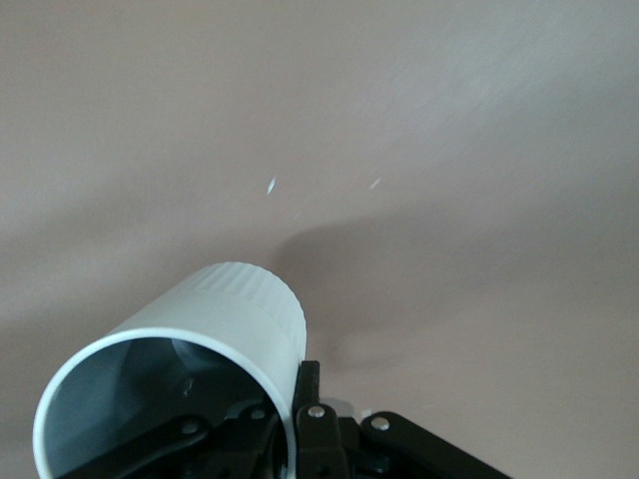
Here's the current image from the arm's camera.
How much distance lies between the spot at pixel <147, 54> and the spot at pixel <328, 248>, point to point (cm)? Looks like 18.0 cm.
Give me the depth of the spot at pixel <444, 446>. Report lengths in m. It's 0.099 m away.
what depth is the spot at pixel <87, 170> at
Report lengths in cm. 27.3 cm or so.
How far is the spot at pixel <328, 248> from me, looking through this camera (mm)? It's about 274 mm away.
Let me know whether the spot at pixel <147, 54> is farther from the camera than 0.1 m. yes
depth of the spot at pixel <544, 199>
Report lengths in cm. Roughly 25.8 cm from the viewpoint.
